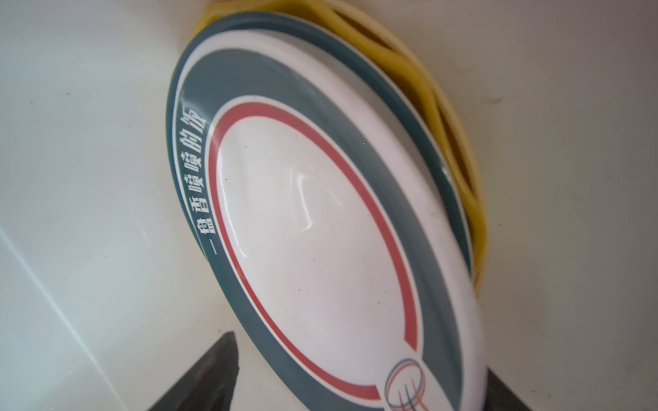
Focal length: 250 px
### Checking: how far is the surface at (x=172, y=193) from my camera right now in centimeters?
18.9 cm.

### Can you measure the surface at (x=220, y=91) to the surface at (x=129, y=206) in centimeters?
11.1 cm.

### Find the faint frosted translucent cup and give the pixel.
I don't see any faint frosted translucent cup in this image.

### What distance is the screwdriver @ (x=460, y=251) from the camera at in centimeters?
I don't see the screwdriver anywhere in the frame.

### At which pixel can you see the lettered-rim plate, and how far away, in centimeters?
(x=313, y=235), 12.3 cm

